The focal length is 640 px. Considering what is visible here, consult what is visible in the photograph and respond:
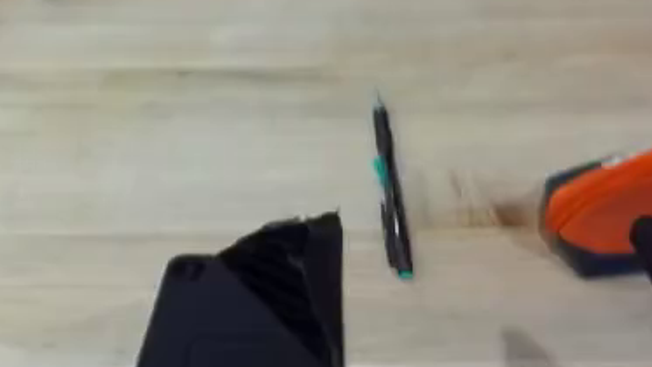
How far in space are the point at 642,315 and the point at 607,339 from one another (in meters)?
0.03

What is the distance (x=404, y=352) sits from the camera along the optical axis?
407mm

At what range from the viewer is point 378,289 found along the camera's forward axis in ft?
1.39

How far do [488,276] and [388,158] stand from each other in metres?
0.11

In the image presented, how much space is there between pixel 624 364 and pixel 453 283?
117 millimetres

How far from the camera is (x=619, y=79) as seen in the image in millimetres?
485

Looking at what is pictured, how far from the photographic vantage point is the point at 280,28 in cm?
51.6

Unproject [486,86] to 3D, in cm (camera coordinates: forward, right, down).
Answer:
(48.6, 12.4, -7.5)

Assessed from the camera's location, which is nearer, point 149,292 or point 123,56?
point 149,292

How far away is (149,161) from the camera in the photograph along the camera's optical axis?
0.47 m

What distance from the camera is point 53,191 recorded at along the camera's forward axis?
46.2 centimetres

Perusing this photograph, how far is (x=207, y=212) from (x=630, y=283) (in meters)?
0.29

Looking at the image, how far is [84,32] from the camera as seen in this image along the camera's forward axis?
20.46 inches

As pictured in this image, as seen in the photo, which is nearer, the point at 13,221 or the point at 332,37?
the point at 13,221

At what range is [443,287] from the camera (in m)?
0.42

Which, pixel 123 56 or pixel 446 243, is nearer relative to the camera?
pixel 446 243

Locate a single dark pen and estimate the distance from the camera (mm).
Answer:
[390,189], 447 mm

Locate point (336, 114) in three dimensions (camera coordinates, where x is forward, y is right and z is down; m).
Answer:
(0.481, 0.008, -0.052)
